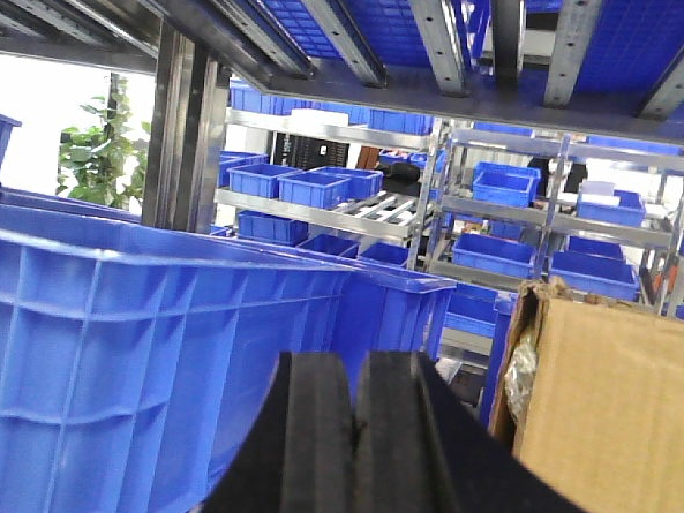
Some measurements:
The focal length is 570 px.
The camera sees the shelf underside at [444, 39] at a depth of 0.729m.
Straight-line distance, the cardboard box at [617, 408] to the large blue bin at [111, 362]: 0.250m.
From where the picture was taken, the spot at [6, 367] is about 0.260m away.
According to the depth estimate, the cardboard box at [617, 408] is 0.288m from the camera.
